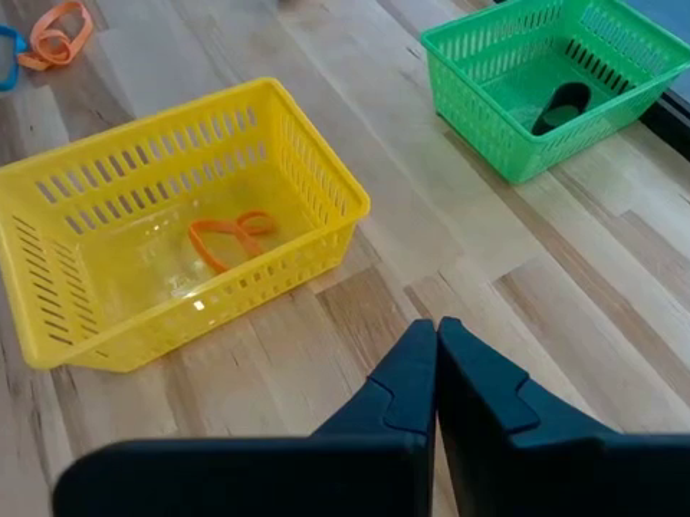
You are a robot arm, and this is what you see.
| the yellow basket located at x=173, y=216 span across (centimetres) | 15.3 |
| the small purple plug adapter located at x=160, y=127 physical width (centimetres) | small purple plug adapter not visible |
